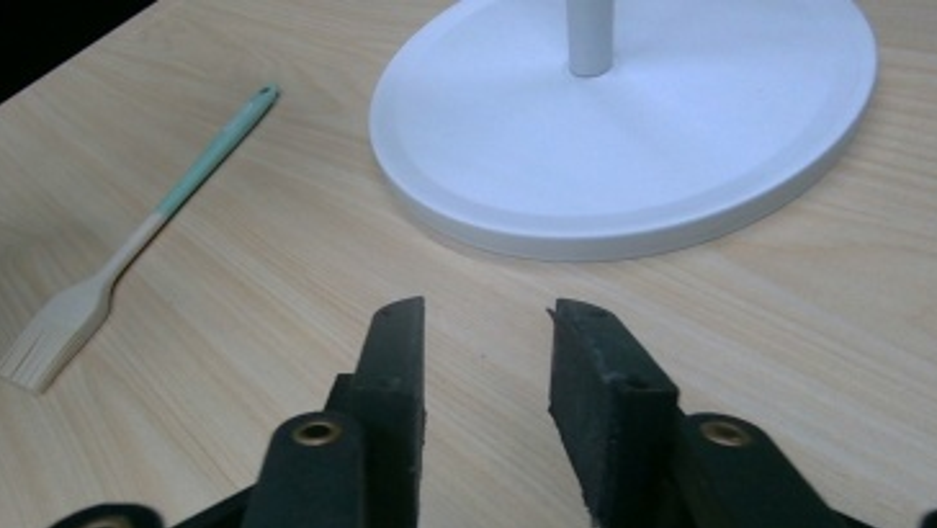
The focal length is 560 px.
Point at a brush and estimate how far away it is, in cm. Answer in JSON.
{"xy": [68, 318], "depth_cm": 24.4}
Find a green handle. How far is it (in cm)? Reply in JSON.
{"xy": [248, 117], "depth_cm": 30.7}
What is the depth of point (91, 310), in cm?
24.4
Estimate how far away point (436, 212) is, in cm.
21.8
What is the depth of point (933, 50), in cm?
21.7
